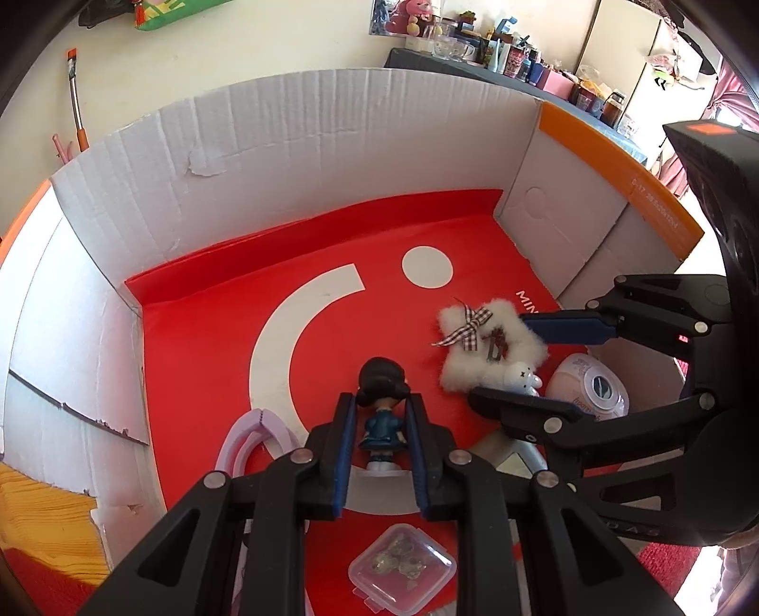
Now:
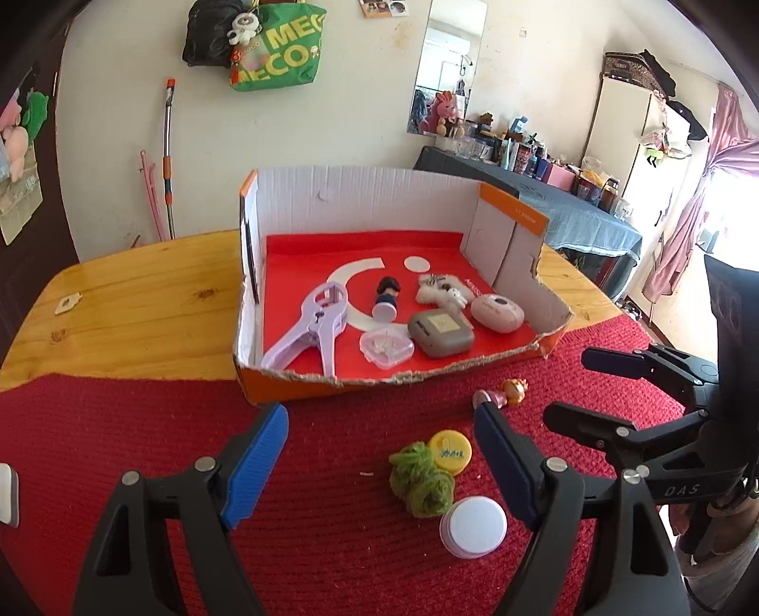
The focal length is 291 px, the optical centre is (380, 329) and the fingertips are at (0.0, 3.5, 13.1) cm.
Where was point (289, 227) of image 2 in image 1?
[156, 252]
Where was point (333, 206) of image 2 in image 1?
[230, 182]
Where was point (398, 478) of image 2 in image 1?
out of view
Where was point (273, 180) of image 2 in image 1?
[82, 178]
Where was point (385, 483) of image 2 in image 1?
out of view
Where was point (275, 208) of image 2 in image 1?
[113, 228]
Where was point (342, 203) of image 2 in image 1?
[249, 169]
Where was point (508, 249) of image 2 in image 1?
[602, 247]
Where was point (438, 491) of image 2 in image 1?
out of view
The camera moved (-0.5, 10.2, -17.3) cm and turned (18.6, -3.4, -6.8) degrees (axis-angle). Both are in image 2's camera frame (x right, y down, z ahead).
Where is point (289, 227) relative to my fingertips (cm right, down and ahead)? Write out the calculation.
Match in image 1: (156, 252)
Lens distortion: large, but it mostly cancels out here
Corrected for the turn = (156, 252) rotated by (-18.6, 3.4, 6.8) degrees = (195, 326)
Disparity in y = 326 - 227 = 99 px
Pixels from centre = 326 - 329 = -3 px
Depth = (focal length × move down - pixels from centre × move ahead) / disparity = (291 × 10.2 - (-3) × (-17.3)) / 99 = (2968.2 - 51.9) / 99 = 2916.3 / 99 = 29.5 cm
Right of the camera ≈ -10.0 cm
Down from the camera ≈ -11.2 cm
Offset = (right, down, depth) - fingertips = (-10.0, -11.2, 29.5) - (0.0, 3.5, 13.1) = (-10.0, -14.7, 16.4) cm
Between the fingers? no
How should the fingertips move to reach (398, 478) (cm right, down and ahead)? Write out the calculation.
Match in image 1: out of view, so can't triangulate
Estimated depth ≈ 14.4 cm
Right of the camera ≈ 1.0 cm
Down from the camera ≈ 8.1 cm
Offset = (right, down, depth) - fingertips = (1.0, 8.1, 14.4) - (0.0, 3.5, 13.1) = (1.0, 4.6, 1.3) cm
Between the fingers? no
